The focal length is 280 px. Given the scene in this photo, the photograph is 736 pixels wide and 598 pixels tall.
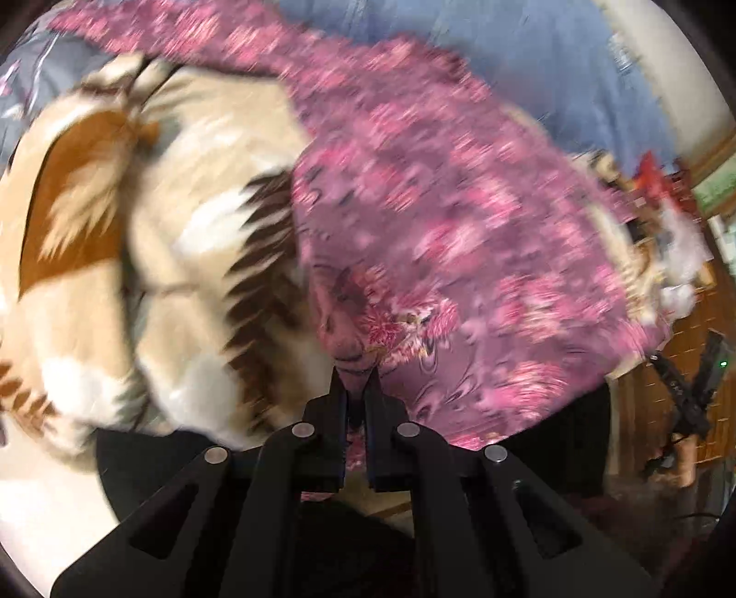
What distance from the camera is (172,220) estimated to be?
14.4cm

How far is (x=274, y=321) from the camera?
15.2 cm

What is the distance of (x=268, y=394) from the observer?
5.57 inches

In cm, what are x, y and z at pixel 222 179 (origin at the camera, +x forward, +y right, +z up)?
(16.4, -9.0, 8.3)

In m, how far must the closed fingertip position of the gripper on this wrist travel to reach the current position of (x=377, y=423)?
0.052

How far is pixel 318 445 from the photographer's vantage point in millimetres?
72

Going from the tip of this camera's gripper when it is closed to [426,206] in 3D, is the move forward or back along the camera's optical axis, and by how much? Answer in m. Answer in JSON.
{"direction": "forward", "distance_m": 0.050}

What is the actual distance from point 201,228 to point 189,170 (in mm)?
53

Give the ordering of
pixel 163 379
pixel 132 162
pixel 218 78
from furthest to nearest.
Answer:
pixel 218 78 > pixel 132 162 > pixel 163 379

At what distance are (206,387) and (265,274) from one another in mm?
71

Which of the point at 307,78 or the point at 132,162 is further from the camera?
the point at 307,78

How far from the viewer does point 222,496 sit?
0.052 m

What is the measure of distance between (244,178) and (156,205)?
0.205ft

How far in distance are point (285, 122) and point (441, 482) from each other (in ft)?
0.830

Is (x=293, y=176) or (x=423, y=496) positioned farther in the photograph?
(x=293, y=176)

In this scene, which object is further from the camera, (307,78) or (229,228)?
(307,78)

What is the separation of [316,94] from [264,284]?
0.194 meters

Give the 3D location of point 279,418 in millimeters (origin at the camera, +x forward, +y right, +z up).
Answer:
(141, -41, -63)

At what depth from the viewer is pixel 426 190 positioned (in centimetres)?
18.6

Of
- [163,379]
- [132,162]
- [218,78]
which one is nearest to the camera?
[163,379]

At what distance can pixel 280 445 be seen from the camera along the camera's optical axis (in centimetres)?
6.7

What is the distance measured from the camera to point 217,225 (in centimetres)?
15.4

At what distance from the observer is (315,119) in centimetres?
20.4

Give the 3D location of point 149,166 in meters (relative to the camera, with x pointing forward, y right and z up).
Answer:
(0.147, -0.148, 0.097)

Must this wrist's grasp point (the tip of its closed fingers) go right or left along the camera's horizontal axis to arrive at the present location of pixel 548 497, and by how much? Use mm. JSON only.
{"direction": "right", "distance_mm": 45}

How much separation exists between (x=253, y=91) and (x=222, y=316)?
0.730 feet

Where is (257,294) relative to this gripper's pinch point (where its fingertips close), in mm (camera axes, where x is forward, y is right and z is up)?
(22, -54, 39)
